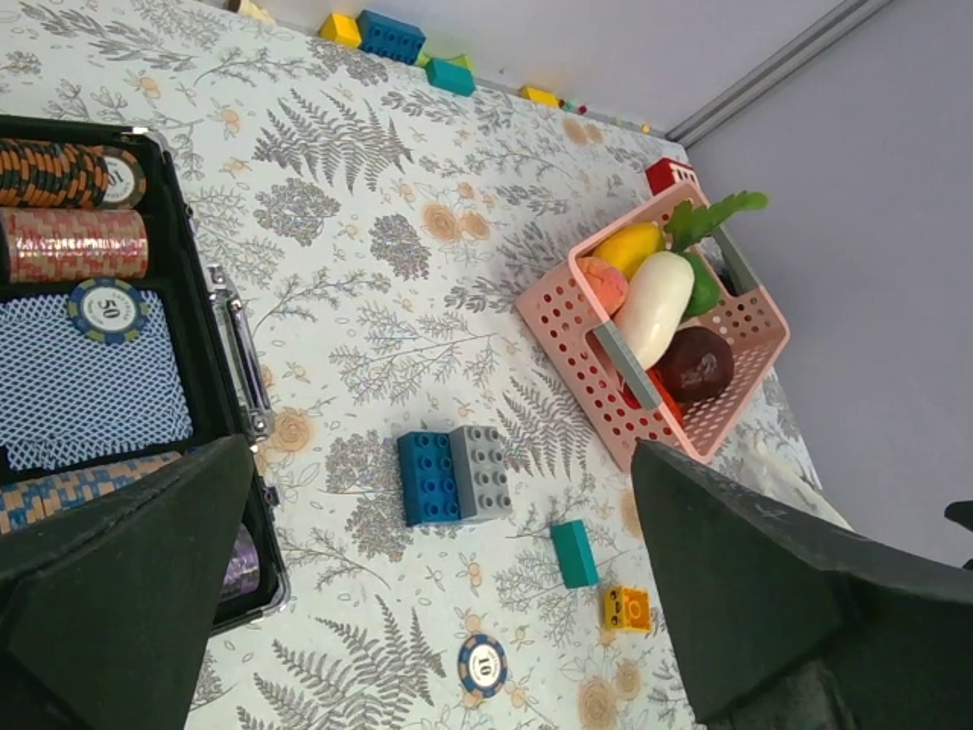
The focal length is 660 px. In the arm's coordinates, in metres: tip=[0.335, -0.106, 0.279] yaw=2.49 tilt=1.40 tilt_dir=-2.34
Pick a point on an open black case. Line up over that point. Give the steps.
Open black case: at (178, 259)
Spot straight below the gripper: (157, 603)
Gap right in the picture ~ -0.036 m (measured parallel to the ground, though from here the point appears right of the landing spot)
Gap up in the picture ~ 0.184 m
Picture right, in the arm's axes = (cos(yaw), sin(yaw)) = (cos(2.49), sin(2.49)) = (-0.795, 0.606)
Picture up, in the arm's axes = (-sin(yaw), cos(yaw)) = (-0.606, -0.795)
Move = gap right * picture right + gap up * picture up = -0.036 * (-0.795, 0.606) + 0.184 * (-0.606, -0.795) = (-0.083, -0.168) m
Goal = tip + move = (0.335, -0.106) + (-0.083, -0.168) = (0.252, -0.274) m
Distance to move = sqrt((-0.083)**2 + (-0.168)**2) = 0.187 m
Lined up before the move (within 0.02 m)? 0.187 >= 0.02, so no
